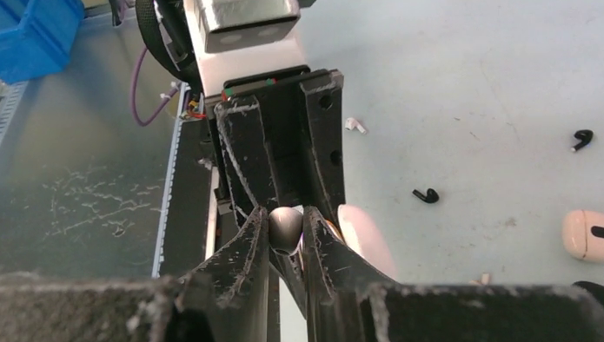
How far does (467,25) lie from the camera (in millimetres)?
588

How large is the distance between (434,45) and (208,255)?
0.453 metres

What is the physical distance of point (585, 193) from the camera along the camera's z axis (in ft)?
1.400

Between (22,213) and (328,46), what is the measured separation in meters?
0.545

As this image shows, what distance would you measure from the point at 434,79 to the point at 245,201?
419 mm

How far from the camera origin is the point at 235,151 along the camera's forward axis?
0.622 ft

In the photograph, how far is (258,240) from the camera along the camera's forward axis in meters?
0.106

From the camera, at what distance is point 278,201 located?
202 mm

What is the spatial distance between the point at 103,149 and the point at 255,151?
490 millimetres

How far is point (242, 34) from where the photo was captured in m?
0.163

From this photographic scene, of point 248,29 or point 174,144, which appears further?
point 174,144

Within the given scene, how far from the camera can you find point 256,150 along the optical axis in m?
0.193

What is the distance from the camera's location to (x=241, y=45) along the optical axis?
0.185 m

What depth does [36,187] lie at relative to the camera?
0.569 metres

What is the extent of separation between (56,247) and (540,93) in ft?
2.268

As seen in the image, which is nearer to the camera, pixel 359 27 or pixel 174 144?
pixel 174 144

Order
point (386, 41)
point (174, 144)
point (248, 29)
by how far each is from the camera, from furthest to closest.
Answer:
point (386, 41) > point (174, 144) > point (248, 29)

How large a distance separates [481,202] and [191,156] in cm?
38.9

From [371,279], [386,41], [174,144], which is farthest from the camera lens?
[386,41]

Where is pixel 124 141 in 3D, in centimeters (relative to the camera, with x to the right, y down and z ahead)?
(-28.3, -4.6, 58.4)

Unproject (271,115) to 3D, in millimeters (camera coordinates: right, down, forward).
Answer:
(-17, -31, 204)

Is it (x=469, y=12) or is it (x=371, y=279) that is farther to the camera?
(x=469, y=12)

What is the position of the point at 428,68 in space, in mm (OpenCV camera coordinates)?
(186, -152, 558)
